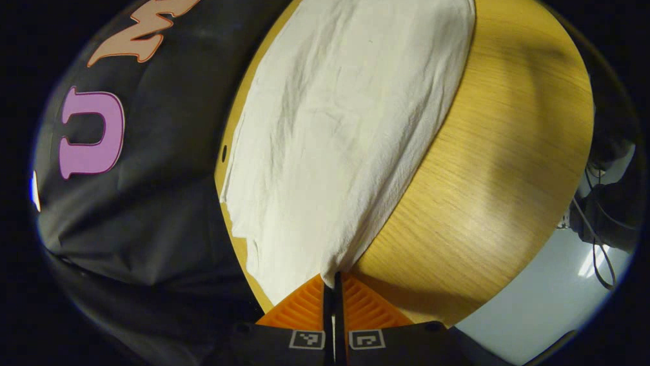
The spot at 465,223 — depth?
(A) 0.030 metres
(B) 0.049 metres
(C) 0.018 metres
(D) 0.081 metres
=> (D) 0.081 metres
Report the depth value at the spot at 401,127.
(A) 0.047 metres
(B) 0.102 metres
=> (B) 0.102 metres
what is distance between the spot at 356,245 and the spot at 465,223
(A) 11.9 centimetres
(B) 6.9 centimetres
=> (B) 6.9 centimetres
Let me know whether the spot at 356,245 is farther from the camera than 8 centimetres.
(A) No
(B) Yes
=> (B) Yes
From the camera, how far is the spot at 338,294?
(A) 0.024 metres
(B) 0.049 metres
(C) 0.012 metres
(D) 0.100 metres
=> (D) 0.100 metres
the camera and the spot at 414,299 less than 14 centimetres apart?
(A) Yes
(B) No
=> (A) Yes
